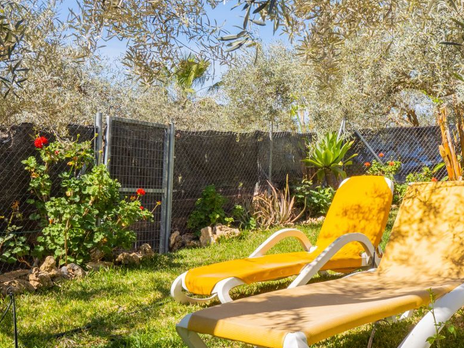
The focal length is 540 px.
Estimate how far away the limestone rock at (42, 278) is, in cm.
554.3
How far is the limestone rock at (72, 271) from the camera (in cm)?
597.9
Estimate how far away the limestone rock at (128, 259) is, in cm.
673.2
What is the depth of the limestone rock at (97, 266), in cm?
632.8
